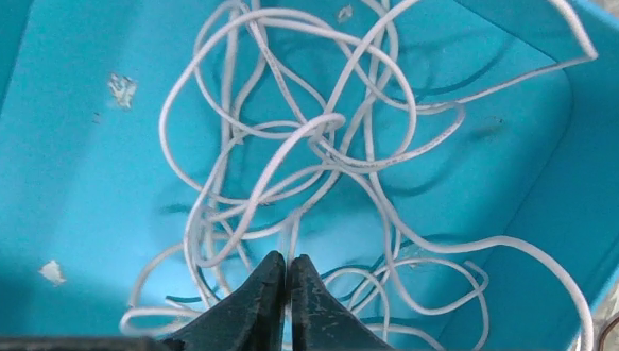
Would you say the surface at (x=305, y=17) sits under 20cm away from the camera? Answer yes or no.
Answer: yes
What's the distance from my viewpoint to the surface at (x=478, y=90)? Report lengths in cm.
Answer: 16.5cm
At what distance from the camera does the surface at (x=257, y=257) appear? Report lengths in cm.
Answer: 17.3cm
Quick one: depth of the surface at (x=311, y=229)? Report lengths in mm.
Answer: 172mm
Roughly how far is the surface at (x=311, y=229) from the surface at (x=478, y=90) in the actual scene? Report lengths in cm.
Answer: 7.8cm
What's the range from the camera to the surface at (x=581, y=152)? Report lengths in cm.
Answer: 15.8cm
